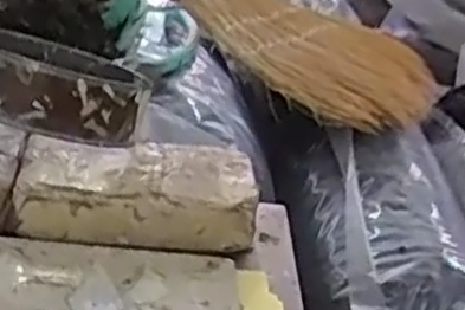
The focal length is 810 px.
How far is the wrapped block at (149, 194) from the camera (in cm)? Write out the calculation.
Opposite edges: (13, 185), (258, 203)
Actual span ≈ 21.0 cm
Span in the image = √((258 − 13)² + (203 − 185)²) = 246 px
Depth = focal length × actual span ÷ span in the image = 810 × 21.0 ÷ 246 = 69.1 cm
